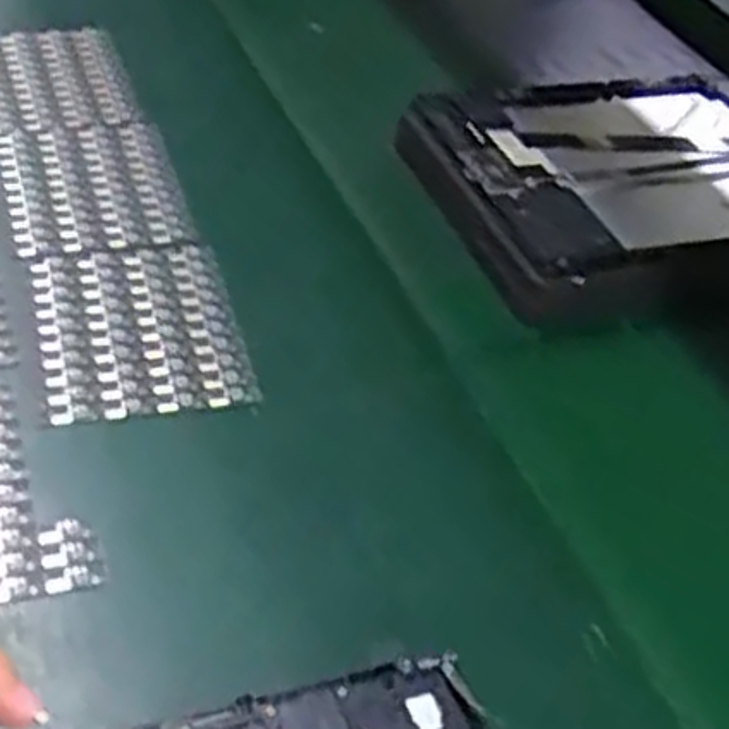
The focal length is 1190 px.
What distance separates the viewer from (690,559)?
43.0 cm

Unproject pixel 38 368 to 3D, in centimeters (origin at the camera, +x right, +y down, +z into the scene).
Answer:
(-12.6, 0.2, 45.0)

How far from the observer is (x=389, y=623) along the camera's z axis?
0.400 m

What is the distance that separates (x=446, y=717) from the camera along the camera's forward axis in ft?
1.102

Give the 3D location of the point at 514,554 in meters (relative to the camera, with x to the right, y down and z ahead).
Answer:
(0.053, 0.067, 0.428)

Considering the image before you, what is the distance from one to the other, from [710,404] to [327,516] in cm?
17.2

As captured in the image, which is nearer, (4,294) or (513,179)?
(4,294)

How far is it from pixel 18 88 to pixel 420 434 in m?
0.293

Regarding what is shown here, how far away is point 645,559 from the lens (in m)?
0.430

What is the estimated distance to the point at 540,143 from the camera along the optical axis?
60.3 centimetres

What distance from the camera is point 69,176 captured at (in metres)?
0.547

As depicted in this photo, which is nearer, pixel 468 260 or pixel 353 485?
pixel 353 485

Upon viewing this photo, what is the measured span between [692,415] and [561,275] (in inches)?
3.12

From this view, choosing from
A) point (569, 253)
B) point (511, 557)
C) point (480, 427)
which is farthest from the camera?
point (569, 253)

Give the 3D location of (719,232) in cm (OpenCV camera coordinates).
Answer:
(16.1, -6.0, 55.1)

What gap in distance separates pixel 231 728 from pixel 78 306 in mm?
213

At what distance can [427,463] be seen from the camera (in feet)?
1.492

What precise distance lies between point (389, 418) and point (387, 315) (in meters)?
0.069

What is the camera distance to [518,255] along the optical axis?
52.1 centimetres

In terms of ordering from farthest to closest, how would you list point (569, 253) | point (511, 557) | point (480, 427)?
point (569, 253) → point (480, 427) → point (511, 557)

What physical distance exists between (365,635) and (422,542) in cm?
4.3

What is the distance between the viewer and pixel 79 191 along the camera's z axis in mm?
540

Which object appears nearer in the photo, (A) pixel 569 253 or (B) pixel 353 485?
(B) pixel 353 485
